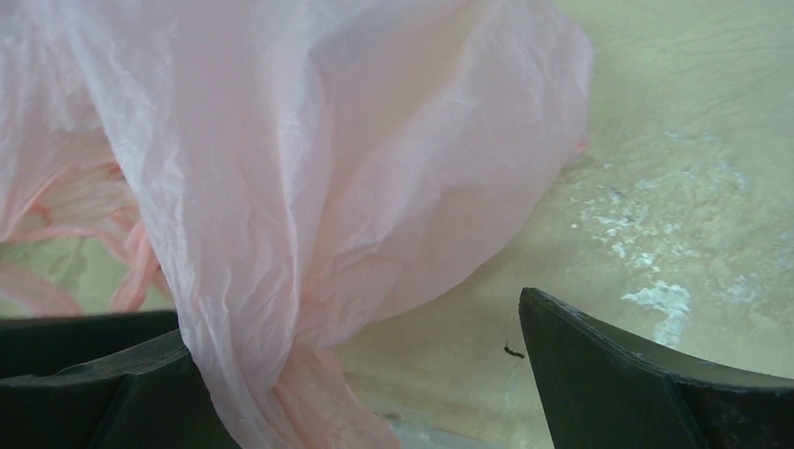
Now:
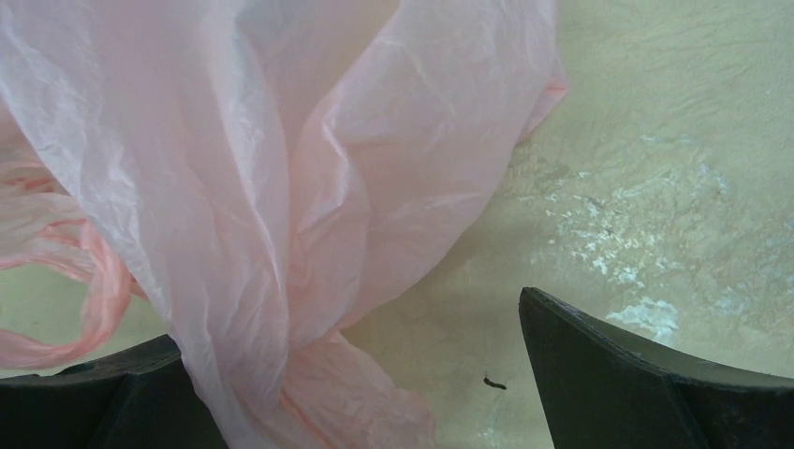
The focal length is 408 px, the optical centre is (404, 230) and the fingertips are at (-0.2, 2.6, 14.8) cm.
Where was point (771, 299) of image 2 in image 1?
[783, 289]
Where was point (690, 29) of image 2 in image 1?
[718, 34]
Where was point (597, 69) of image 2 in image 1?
[627, 70]
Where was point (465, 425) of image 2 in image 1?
[485, 388]
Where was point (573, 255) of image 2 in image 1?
[594, 239]
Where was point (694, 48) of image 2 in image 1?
[721, 52]
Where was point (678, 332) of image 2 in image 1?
[689, 315]
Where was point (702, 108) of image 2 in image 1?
[725, 108]
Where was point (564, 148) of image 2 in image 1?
[590, 141]
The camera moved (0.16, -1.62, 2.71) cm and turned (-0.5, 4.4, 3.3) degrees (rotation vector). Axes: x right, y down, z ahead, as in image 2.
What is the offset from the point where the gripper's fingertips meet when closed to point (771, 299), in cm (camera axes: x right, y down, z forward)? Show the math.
Same point in image 1: (783, 289)
Lens distortion: small
Without the rotation = (783, 289) rotated by (0.5, -4.4, -3.3) degrees = (731, 262)
Parallax in x = 731 - 771 = -40 px
Pixels from centre = 731 - 404 = 327 px
Depth = (focal length · move right - pixels from centre · move ahead) / parallax = (408 · 0.16 - 327 · 2.71) / (-40) = (65.28 - 886.17) / (-40) = -820.89 / (-40) = 20.5 cm
Right of the camera ≈ 18.8 cm
Down from the camera ≈ 3.6 cm
From the fingertips = (right, down, depth) - fingertips = (18.8, 3.6, 20.5) - (-0.2, 2.6, 14.8) = (19.0, 1.0, 5.7) cm
Between the fingers? no
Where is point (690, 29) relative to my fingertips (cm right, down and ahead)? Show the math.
Same point in image 1: (718, 34)
Lens distortion: small
Without the rotation = (718, 34) rotated by (0.5, -4.4, -3.3) degrees = (661, 24)
Parallax in x = 661 - 690 = -29 px
Pixels from centre = 661 - 404 = 257 px
Depth = (focal length · move right - pixels from centre · move ahead) / parallax = (408 · 0.16 - 257 · 2.71) / (-29) = (65.28 - 696.47) / (-29) = -631.19 / (-29) = 21.8 cm
Right of the camera ≈ 15.5 cm
Down from the camera ≈ -10.9 cm
From the fingertips = (right, down, depth) - fingertips = (15.5, -10.9, 21.8) - (-0.2, 2.6, 14.8) = (15.7, -13.5, 7.0) cm
Between the fingers? no
